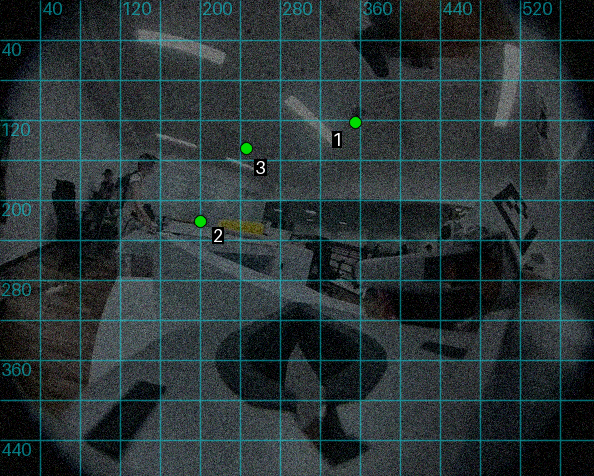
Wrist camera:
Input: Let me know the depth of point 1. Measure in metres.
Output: about 2.36 meters
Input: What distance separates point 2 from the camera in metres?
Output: about 4.38 meters
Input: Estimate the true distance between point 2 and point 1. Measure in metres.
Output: about 5.41 meters
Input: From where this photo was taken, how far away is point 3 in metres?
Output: about 4.38 meters
